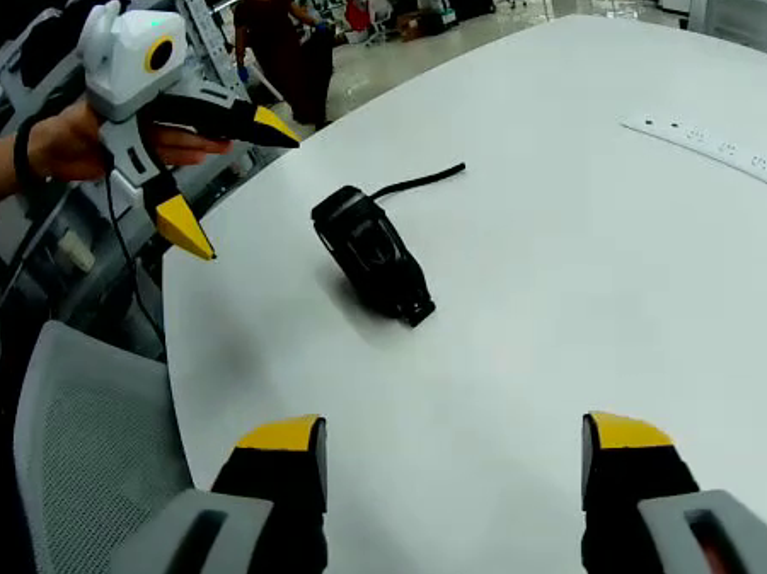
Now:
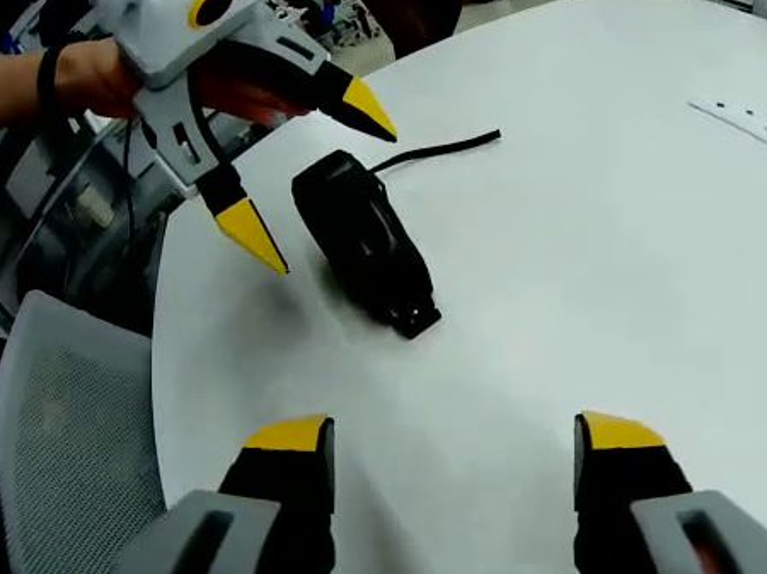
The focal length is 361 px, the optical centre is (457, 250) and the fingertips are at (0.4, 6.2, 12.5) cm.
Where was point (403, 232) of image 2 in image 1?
[403, 246]
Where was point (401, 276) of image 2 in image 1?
[402, 281]
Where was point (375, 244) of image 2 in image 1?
[383, 255]
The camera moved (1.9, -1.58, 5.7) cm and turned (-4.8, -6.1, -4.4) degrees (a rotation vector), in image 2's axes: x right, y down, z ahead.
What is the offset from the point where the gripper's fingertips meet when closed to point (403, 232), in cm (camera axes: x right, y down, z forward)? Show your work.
Same point in image 1: (403, 246)
Lens distortion: small
Without the rotation = (403, 246) rotated by (4.8, 6.1, 4.4) degrees = (443, 213)
Disparity in x = 443 - 403 = 40 px
Pixels from centre = 443 - 457 = -14 px
Depth = (focal length * move right - pixels from centre * move ahead) / disparity = (361 * 1.9 - (-14) * 5.7) / 40 = (685.9 - (-79.8)) / 40 = 765.7 / 40 = 19.1 cm
Right of the camera = (x - centre x) * depth / focal length = (403 - 457) * 19.1 / 361 = -2.9 cm
Down from the camera = (y - centre y) * depth / focal length = (232 - 250) * 19.1 / 361 = -1.0 cm
From the fingertips = (right, down, depth) - fingertips = (-2.9, -1.0, 19.1) - (0.4, 6.2, 12.5) = (-3.3, -7.2, 6.6) cm
Between the fingers? no
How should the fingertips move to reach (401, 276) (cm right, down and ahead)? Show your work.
Same point in image 1: (402, 281)
Lens distortion: small
Without the rotation = (402, 281) rotated by (4.8, 6.1, 4.4) degrees = (440, 248)
Disparity in x = 440 - 401 = 39 px
Pixels from centre = 440 - 457 = -17 px
Depth = (focal length * move right - pixels from centre * move ahead) / disparity = (361 * 1.9 - (-17) * 5.7) / 39 = (685.9 - (-96.9)) / 39 = 782.8 / 39 = 20.1 cm
Right of the camera = (x - centre x) * depth / focal length = (401 - 457) * 20.1 / 361 = -3.1 cm
Down from the camera = (y - centre y) * depth / focal length = (276 - 250) * 20.1 / 361 = 1.4 cm
From the fingertips = (right, down, depth) - fingertips = (-3.1, 1.4, 20.1) - (0.4, 6.2, 12.5) = (-3.5, -4.8, 7.6) cm
Between the fingers? no
